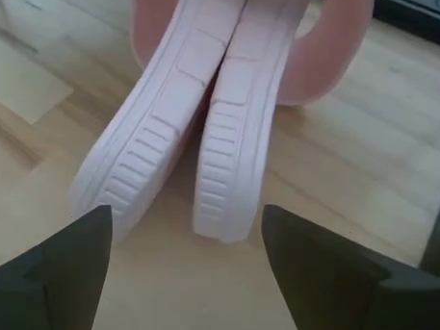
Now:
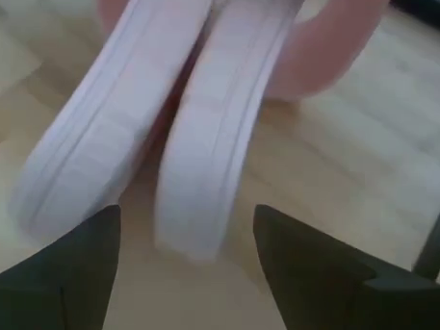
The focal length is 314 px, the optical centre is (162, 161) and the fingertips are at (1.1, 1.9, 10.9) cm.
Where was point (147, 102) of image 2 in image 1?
[183, 107]
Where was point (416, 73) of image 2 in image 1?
[408, 76]
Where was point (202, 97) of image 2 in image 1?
[227, 101]
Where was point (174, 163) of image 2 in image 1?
[208, 158]
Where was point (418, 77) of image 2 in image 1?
[410, 79]
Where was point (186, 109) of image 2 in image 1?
[215, 111]
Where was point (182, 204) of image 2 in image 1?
[216, 195]
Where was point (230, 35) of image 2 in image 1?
[245, 49]
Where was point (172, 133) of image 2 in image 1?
[205, 132]
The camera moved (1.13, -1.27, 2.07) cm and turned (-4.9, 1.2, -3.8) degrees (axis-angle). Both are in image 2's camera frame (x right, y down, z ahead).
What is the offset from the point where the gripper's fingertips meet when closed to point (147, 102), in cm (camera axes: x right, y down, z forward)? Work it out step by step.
In image 1: (183, 107)
Lens distortion: small
With the camera's turn undone = (183, 107) rotated by (4.9, -1.2, 3.8) degrees = (181, 80)
Shift in x = 181 - 147 = 34 px
Pixels from centre = 181 - 162 = 19 px
Depth = (focal length * move right - pixels from centre * move ahead) / shift = (314 * 1.13 - 19 * 2.07) / 34 = (354.82 - 39.33) / 34 = 315.49 / 34 = 9.3 cm
Right of the camera = (x - centre x) * depth / focal length = (147 - 162) * 9.3 / 314 = -0.4 cm
Down from the camera = (y - centre y) * depth / focal length = (102 - 161) * 9.3 / 314 = -1.7 cm
From the fingertips = (right, down, depth) - fingertips = (-0.4, -1.7, 9.3) - (1.1, 1.9, 10.9) = (-1.5, -3.6, -1.6) cm
Between the fingers? no
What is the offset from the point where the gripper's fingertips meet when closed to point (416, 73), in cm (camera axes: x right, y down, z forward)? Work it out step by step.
In image 1: (408, 76)
Lens distortion: small
With the camera's turn undone = (408, 76) rotated by (4.9, -1.2, 3.8) degrees = (409, 65)
Shift in y = 65 - 73 = -8 px, too small to triangulate
Estimated depth ≈ 23.2 cm
Right of the camera ≈ 19.0 cm
Down from the camera ≈ -6.6 cm
From the fingertips = (right, down, depth) - fingertips = (19.0, -6.6, 23.2) - (1.1, 1.9, 10.9) = (17.9, -8.5, 12.3) cm
Between the fingers? no
